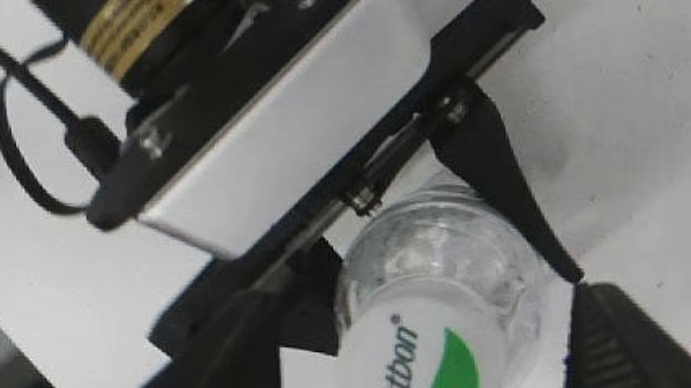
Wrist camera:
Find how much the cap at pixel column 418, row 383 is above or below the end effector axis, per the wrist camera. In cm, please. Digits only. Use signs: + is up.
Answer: -3.2
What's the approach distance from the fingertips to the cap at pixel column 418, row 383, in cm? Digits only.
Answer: 3.1
